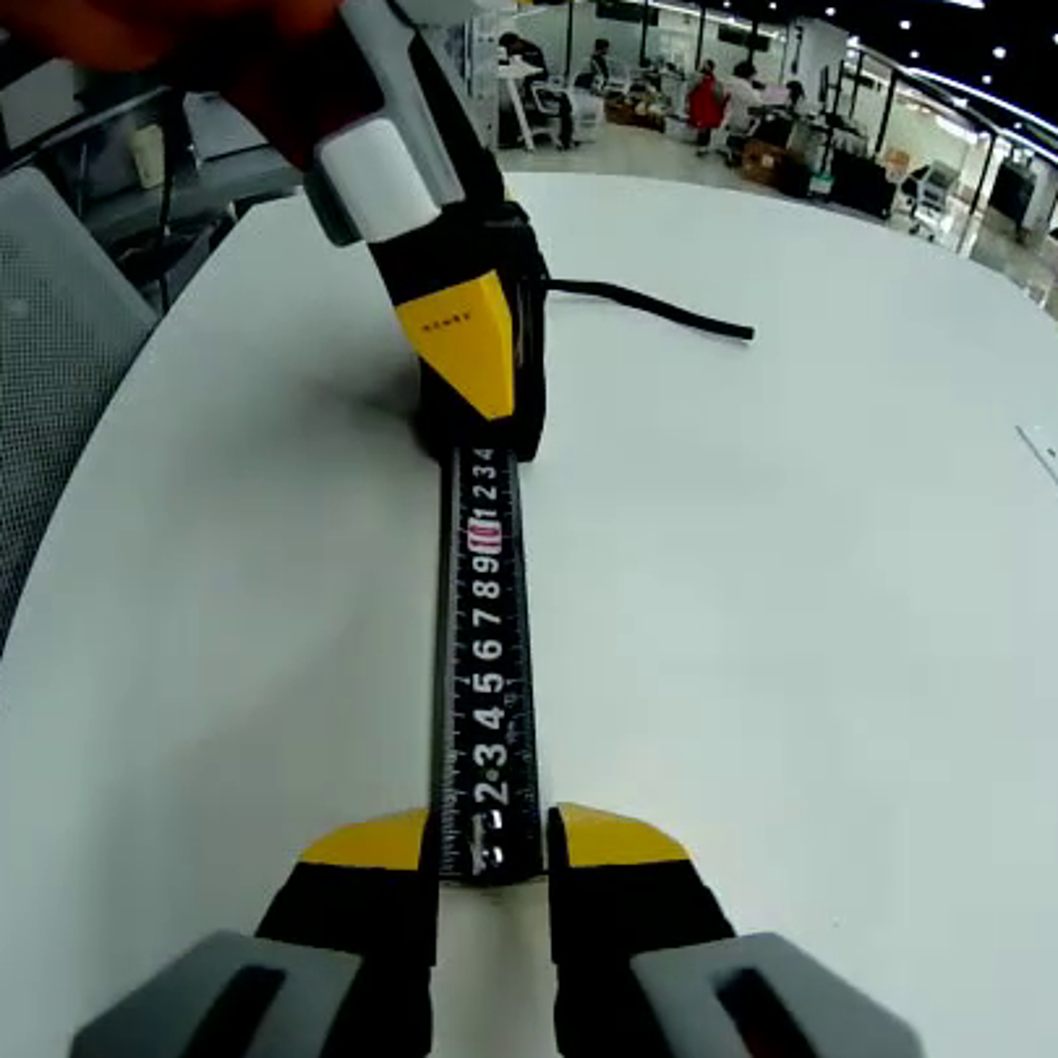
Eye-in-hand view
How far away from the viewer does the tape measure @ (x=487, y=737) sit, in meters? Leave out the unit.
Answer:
0.128
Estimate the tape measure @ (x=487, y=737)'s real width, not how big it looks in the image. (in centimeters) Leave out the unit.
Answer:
2.4
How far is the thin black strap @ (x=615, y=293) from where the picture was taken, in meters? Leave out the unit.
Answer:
0.295
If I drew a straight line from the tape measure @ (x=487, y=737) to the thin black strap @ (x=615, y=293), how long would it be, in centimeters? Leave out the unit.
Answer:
26.6
